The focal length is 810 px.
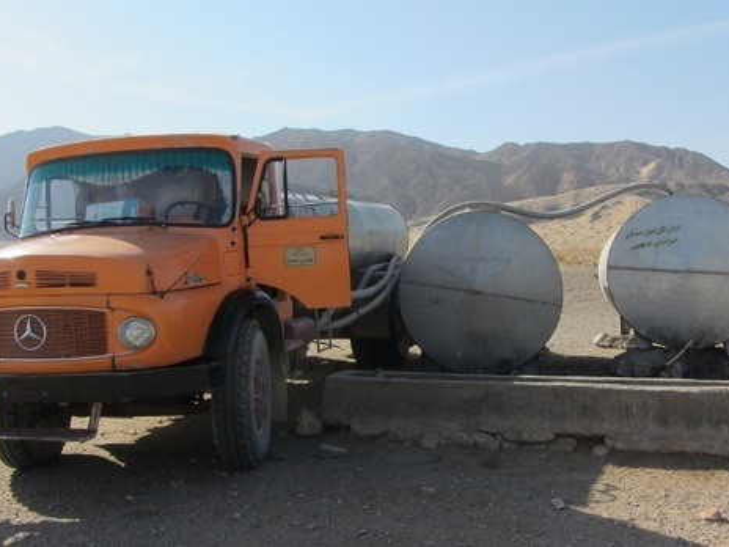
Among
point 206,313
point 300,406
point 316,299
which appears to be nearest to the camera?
point 206,313

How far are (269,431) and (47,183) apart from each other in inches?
106

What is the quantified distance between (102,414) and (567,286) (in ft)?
52.6

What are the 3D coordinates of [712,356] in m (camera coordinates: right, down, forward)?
(3.84, 0.91, 8.84)

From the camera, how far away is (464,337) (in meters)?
8.72

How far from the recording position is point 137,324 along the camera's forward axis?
17.7 feet

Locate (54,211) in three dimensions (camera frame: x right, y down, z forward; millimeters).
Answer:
(-2459, -492, 6570)

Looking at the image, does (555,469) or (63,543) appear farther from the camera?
(555,469)

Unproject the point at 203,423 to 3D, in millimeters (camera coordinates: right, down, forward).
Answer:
(-1533, 1431, 7838)

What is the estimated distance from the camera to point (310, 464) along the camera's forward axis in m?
6.37

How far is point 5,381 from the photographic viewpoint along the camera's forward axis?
5396 mm

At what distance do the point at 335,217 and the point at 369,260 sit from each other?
2.93m

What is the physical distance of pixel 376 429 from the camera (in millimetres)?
7048

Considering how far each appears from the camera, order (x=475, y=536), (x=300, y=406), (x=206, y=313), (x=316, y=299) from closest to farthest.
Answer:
(x=475, y=536)
(x=206, y=313)
(x=316, y=299)
(x=300, y=406)

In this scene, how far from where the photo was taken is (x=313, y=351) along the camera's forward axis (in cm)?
1105

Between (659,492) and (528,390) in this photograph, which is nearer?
(659,492)

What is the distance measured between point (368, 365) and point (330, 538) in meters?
5.43

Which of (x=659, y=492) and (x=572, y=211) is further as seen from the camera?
(x=572, y=211)

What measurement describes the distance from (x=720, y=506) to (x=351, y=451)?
2869 mm

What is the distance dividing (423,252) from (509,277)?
3.29 ft

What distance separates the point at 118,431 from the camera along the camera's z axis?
769cm

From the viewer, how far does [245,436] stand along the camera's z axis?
5.90 m

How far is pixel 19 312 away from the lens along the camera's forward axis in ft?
18.0
